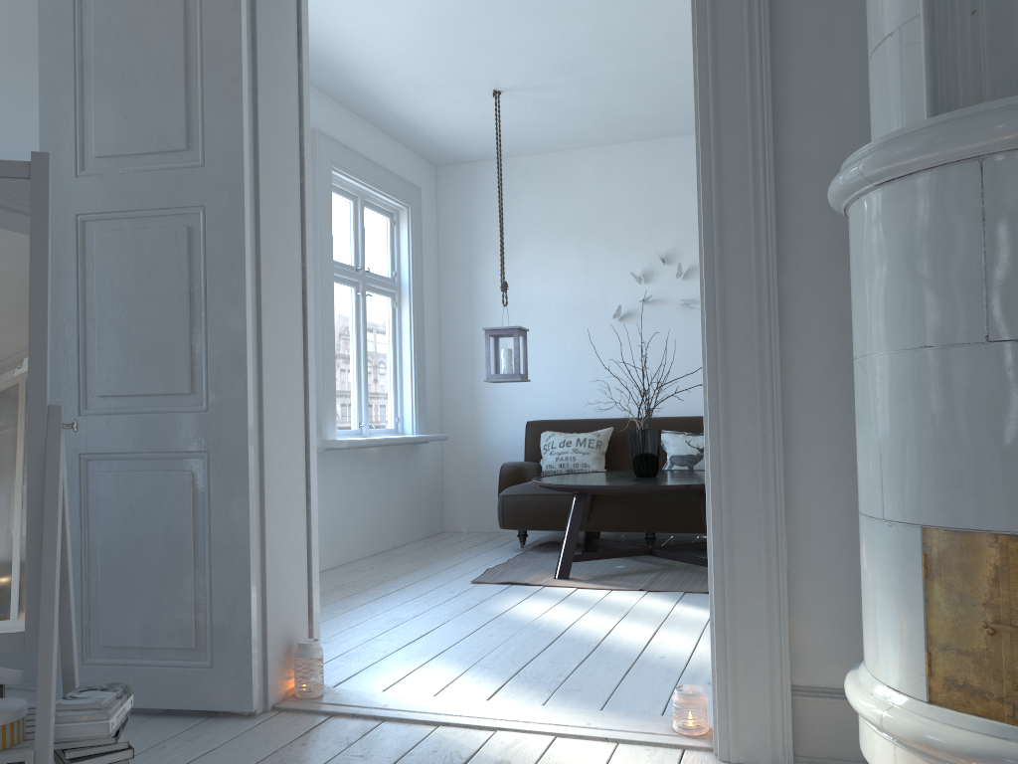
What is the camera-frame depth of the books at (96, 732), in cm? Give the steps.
Opposite edges: (54, 738), (125, 726)
Actual size parallel to the image plane ≈ 16.3 cm
Size in the image = √((125 − 54)² + (738 − 726)²) = 72 px
Focal length ≈ 880 px
Depth = focal length × actual size / size in the image = 880 × 16.3 / 72 = 199.2 cm
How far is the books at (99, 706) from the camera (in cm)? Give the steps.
Opposite edges: (55, 705), (131, 697)
Actual size parallel to the image plane ≈ 17.4 cm
Size in the image = √((131 − 55)² + (705 − 697)²) = 76 px
Depth = focal length × actual size / size in the image = 880 × 17.4 / 76 = 201.5 cm
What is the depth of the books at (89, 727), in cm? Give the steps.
Opposite edges: (55, 740), (127, 719)
Actual size parallel to the image plane ≈ 17.1 cm
Size in the image = √((127 − 55)² + (740 − 719)²) = 75 px
Depth = focal length × actual size / size in the image = 880 × 17.1 / 75 = 200.6 cm
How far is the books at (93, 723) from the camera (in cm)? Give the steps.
Opposite edges: (56, 713), (131, 708)
Actual size parallel to the image plane ≈ 17.1 cm
Size in the image = √((131 − 56)² + (713 − 708)²) = 75 px
Depth = focal length × actual size / size in the image = 880 × 17.1 / 75 = 200.6 cm
